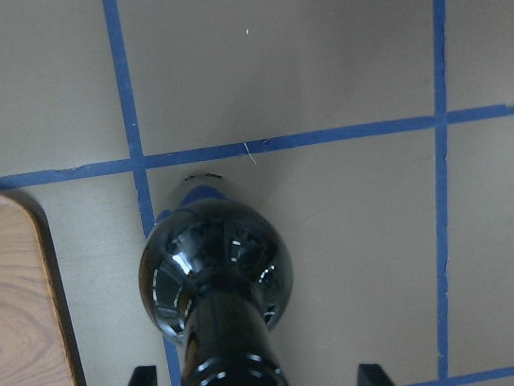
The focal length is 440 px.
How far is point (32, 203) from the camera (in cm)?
33.9
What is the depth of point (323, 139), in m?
0.344
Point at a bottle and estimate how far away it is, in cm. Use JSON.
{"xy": [215, 272], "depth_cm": 17.4}
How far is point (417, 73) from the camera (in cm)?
33.7
